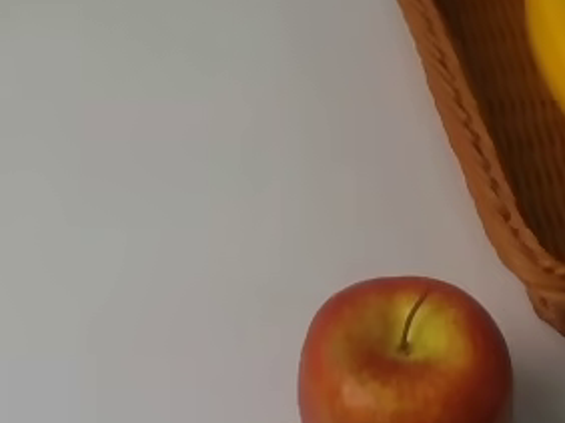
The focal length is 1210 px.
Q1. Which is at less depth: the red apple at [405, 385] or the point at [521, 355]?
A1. the red apple at [405, 385]

